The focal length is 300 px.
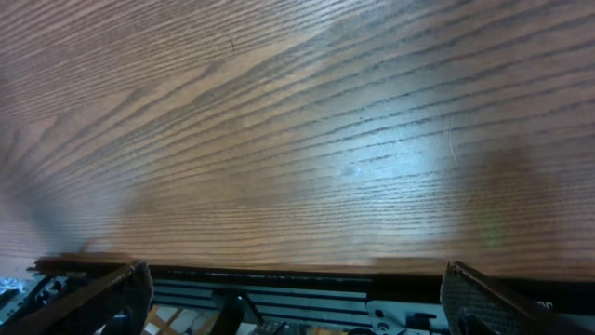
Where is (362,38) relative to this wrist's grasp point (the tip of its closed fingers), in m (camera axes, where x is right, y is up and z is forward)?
(0.036, 0.102, 0.064)

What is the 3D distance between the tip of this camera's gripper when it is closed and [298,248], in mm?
185

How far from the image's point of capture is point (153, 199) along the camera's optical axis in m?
0.301

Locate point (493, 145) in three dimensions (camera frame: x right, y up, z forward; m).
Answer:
(0.112, 0.012, 0.169)

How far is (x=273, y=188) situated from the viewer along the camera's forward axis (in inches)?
9.50

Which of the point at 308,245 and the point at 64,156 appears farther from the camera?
the point at 64,156

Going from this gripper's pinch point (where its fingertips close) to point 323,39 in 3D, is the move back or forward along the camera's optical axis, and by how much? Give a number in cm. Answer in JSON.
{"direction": "forward", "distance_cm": 7.0}

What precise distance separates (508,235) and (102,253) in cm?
46.3

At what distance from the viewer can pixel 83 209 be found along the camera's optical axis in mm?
357

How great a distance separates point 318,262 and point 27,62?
0.299 m

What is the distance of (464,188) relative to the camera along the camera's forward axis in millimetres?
190

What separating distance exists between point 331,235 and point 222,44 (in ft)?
0.548

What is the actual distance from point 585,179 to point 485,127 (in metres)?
0.062

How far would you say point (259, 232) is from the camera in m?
0.278

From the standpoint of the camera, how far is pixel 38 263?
0.491 metres

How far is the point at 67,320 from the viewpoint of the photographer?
0.061 m

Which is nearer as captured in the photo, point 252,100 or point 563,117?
point 563,117

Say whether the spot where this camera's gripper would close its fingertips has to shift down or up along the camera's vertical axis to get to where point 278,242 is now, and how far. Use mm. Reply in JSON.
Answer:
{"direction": "down", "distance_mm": 35}

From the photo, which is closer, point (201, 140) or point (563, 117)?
point (563, 117)

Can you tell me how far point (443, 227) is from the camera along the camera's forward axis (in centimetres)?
21.2

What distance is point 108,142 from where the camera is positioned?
0.273 meters

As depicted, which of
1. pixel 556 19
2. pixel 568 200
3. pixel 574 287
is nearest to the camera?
pixel 556 19

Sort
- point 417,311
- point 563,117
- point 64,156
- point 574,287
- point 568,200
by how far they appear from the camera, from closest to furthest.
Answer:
point 563,117, point 568,200, point 574,287, point 417,311, point 64,156

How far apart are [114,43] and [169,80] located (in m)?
0.045

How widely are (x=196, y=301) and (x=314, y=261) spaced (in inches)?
6.91

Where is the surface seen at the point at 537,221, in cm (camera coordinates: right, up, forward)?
(15.2, -3.5, 18.7)

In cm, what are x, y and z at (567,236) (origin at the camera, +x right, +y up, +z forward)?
(17.0, -4.4, 18.6)
